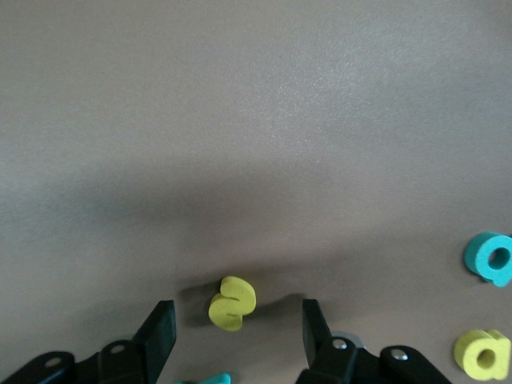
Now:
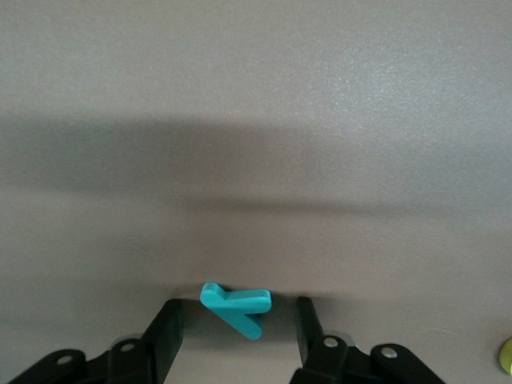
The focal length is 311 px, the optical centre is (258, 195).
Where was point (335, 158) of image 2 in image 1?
[234, 249]
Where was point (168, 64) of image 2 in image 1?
[73, 226]
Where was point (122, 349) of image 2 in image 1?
on the gripper
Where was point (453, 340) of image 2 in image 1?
hidden
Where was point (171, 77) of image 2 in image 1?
[79, 234]
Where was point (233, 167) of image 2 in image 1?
[154, 285]
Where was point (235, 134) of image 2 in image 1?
[145, 259]
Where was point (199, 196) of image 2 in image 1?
[137, 317]
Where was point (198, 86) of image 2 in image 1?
[102, 234]
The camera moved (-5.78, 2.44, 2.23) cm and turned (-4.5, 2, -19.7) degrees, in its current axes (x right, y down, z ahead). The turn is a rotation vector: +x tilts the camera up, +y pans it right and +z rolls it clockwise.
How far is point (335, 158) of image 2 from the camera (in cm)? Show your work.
In image 1: (234, 249)
Lens distortion: small
Without the rotation = (234, 249) rotated by (4.5, -2, 19.7) degrees = (211, 212)
Parallax in x = 211 − 335 = -124 px
Pixels from centre = 211 − 258 = -47 px
Depth = (focal length × move right − pixels from centre × move ahead) / parallax = (311 × (-5.78) − (-47) × 2.23) / (-124) = (-1797.58 − (-104.81)) / (-124) = -1692.77 / (-124) = 13.7 cm
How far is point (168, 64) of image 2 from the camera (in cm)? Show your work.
In image 1: (73, 226)
Lens distortion: small
Without the rotation = (73, 226) rotated by (4.5, -2, 19.7) degrees = (62, 135)
Parallax in x = 62 − 168 = -106 px
Pixels from centre = 62 − 258 = -196 px
Depth = (focal length × move right − pixels from centre × move ahead) / parallax = (311 × (-5.78) − (-196) × 2.23) / (-106) = (-1797.58 − (-437.08)) / (-106) = -1360.5 / (-106) = 12.8 cm
